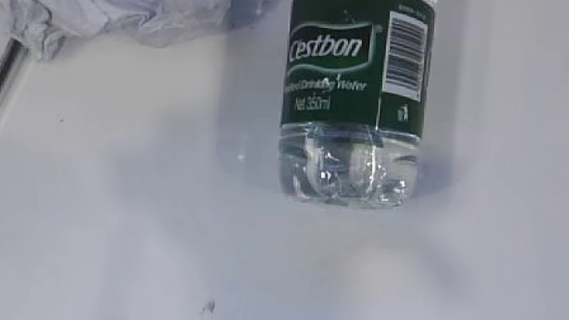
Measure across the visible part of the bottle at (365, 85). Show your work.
Physical span ≈ 5.9 cm
Opposite edges: (285, 78), (426, 92)
Span in the image = √((426 − 285)² + (92 − 78)²) = 142 px
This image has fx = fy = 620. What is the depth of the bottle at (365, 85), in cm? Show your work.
Depth = focal length × physical span ÷ span in the image = 620 × 5.9 ÷ 142 = 25.8 cm
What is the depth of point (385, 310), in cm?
30.2
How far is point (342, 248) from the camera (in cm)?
30.5
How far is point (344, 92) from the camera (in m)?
0.24
